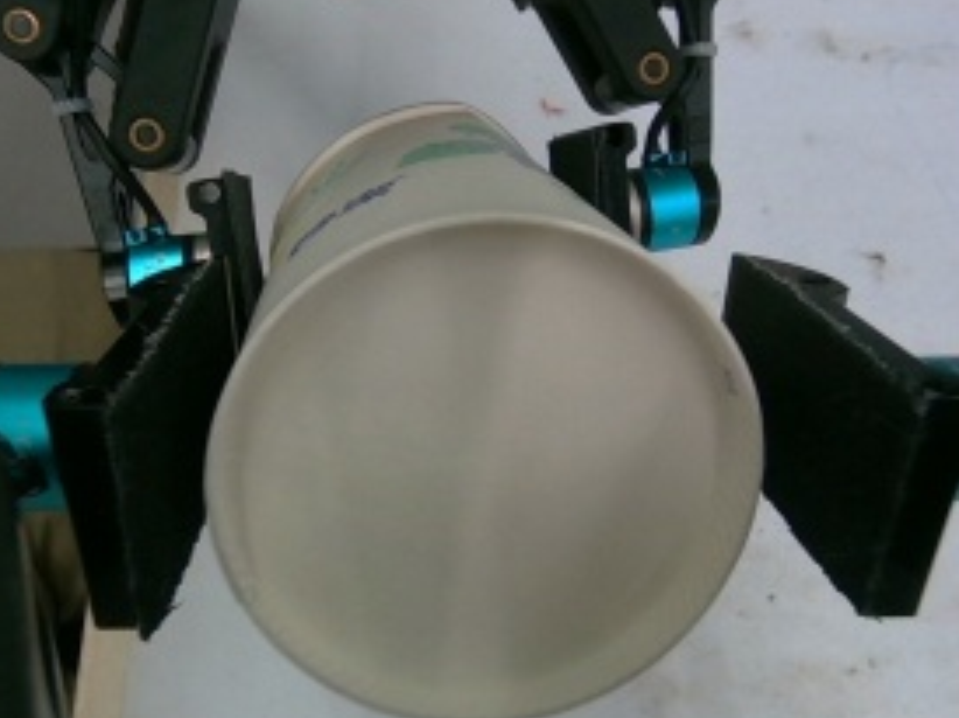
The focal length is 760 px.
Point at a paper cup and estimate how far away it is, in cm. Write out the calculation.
Pixel: (484, 457)
Opposite edges: (286, 649), (630, 243)
Size in the image = √((630 - 286)² + (649 - 243)²) = 532 px
True size ≈ 5.5 cm
Distance = focal length · true size / size in the image = 760 · 5.5 / 532 = 7.9 cm
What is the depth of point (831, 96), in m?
0.325
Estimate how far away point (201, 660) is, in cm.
20.3
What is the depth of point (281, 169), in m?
0.289
